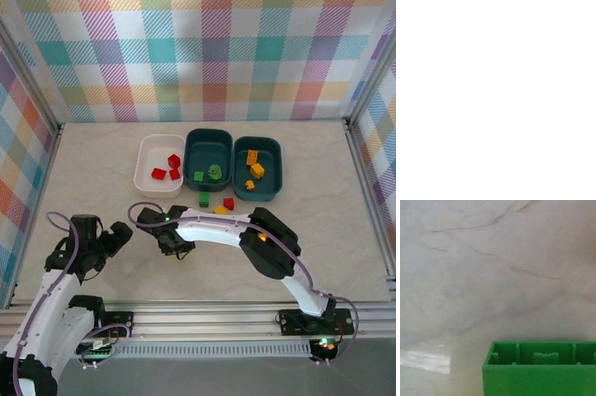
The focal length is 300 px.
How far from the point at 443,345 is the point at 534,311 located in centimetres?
3.0

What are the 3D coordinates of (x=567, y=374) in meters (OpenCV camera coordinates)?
(0.017, 0.019, 0.073)

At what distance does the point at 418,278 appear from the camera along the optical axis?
0.092 meters

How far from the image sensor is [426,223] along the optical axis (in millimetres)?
88

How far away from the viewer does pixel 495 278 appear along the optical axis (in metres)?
0.089

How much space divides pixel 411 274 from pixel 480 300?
2.1 centimetres

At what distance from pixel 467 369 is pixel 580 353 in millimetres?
36

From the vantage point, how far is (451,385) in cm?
9.9

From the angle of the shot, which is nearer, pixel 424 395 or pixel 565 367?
pixel 565 367

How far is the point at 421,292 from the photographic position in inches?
3.67

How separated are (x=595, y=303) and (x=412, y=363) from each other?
0.195 ft

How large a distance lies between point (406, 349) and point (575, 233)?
62 mm

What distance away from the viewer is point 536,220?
3.31 inches

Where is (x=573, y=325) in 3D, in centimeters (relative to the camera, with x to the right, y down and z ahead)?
(2.3, 0.8, 8.9)

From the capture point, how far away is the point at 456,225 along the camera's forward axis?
0.287 feet

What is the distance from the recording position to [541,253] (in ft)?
0.282

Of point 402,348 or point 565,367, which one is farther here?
point 402,348

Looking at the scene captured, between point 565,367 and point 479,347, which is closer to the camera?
point 565,367

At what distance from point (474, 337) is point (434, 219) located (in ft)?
0.119

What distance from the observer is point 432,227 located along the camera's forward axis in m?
0.088

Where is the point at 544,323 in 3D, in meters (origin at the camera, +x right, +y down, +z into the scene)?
(0.014, 0.008, 0.090)
